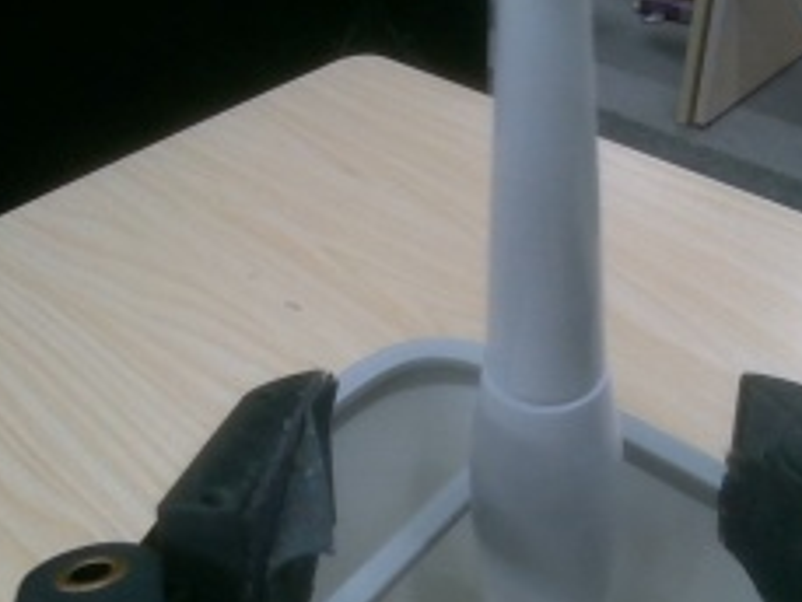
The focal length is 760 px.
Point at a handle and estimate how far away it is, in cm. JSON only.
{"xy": [544, 390], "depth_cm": 9.5}
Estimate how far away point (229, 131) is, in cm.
46.5
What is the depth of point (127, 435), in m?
0.296
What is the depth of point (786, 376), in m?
0.301
